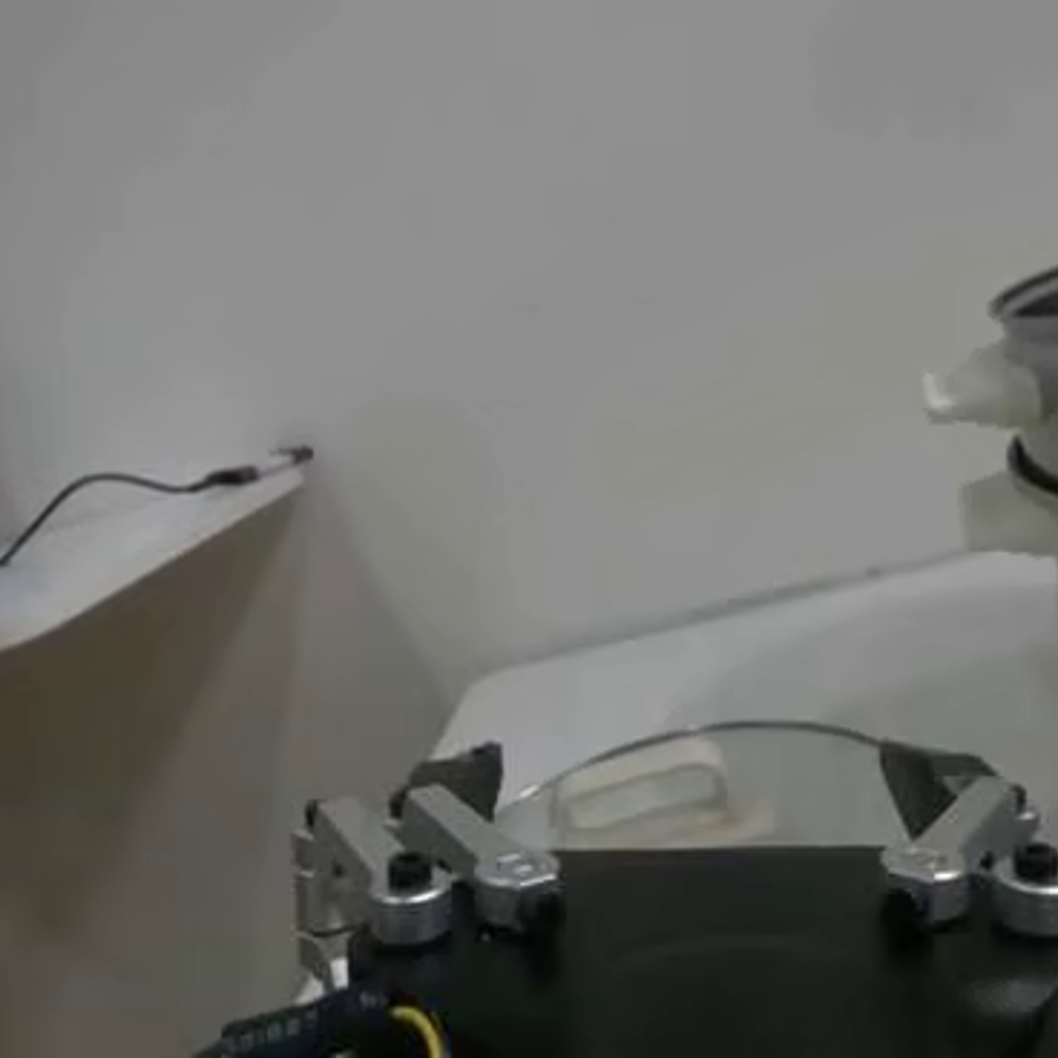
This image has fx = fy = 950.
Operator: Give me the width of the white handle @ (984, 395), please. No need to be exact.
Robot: The true width of the white handle @ (984, 395) is 5 cm.
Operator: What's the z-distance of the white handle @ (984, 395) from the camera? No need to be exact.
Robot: The estimated depth of the white handle @ (984, 395) from the camera is 39 cm.
